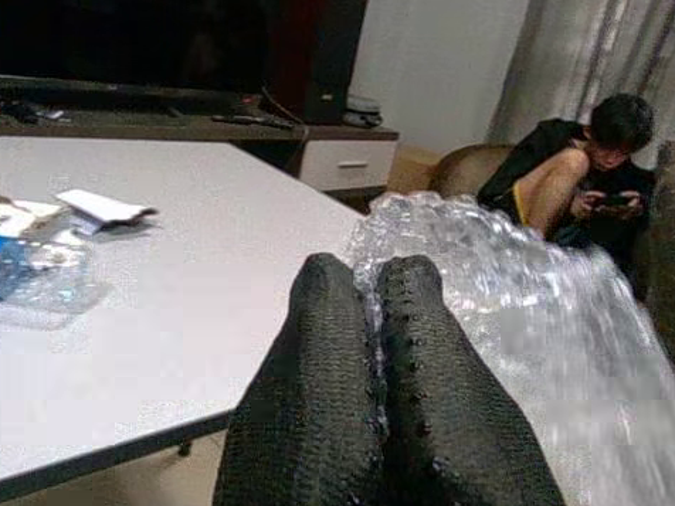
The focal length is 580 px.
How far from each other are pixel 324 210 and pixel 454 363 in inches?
30.04

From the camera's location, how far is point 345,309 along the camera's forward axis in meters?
0.078

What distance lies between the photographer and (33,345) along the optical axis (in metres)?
0.399

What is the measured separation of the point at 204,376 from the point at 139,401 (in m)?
0.051

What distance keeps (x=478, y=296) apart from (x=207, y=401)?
30.1cm

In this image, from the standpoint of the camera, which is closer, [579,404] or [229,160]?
[579,404]

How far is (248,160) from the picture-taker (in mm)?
1002

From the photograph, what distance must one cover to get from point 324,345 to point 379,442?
13 millimetres

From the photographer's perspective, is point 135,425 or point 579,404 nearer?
point 579,404

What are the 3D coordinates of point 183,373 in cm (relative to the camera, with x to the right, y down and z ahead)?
(-11.0, 8.5, 40.6)

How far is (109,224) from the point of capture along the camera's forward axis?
623 millimetres

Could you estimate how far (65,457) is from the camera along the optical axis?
1.036ft

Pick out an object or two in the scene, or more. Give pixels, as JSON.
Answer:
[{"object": "person", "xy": [575, 179]}]

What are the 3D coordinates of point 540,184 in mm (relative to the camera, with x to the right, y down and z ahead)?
(549, -186, 1568)

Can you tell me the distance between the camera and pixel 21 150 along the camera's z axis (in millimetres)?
823

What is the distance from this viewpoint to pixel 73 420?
0.343m

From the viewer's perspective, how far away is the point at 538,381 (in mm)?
118

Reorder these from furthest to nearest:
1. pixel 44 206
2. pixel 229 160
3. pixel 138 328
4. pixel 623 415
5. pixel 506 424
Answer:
pixel 229 160 > pixel 44 206 > pixel 138 328 > pixel 623 415 > pixel 506 424
